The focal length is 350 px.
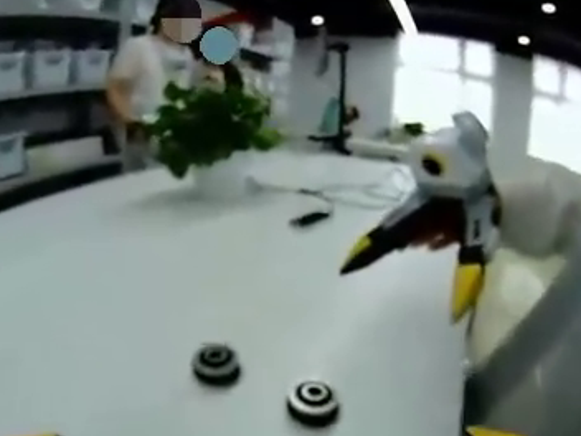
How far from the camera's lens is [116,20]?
1997 millimetres

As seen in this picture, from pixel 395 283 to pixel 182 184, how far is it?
79.2cm

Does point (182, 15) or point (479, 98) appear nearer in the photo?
point (182, 15)

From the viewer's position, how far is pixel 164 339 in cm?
33.2

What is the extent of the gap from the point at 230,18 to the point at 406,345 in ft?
14.506

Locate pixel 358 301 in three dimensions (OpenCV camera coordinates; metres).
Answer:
(0.089, 0.105, 0.436)

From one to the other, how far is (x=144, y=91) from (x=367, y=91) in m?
4.373

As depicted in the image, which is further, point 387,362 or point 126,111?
point 126,111

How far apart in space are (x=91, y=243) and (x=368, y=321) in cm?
50.6

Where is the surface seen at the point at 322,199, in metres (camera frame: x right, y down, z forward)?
(0.086, -0.052, 0.941)

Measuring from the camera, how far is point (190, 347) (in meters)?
0.324

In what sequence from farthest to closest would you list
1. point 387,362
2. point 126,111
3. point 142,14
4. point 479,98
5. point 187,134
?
point 479,98, point 142,14, point 126,111, point 187,134, point 387,362

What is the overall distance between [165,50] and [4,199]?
164.8 centimetres

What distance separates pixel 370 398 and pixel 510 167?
537.5 cm

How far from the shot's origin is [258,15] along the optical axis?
13.905 feet

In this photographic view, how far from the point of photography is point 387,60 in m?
4.961

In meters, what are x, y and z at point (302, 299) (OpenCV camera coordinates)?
(0.016, 0.102, 0.431)

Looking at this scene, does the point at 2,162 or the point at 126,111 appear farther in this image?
the point at 2,162

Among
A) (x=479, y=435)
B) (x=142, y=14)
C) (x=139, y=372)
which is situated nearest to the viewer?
(x=479, y=435)

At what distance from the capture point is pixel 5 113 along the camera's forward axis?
1.887 meters

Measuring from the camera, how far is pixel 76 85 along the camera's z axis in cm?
185.8

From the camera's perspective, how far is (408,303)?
436 millimetres

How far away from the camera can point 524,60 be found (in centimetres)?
402.6
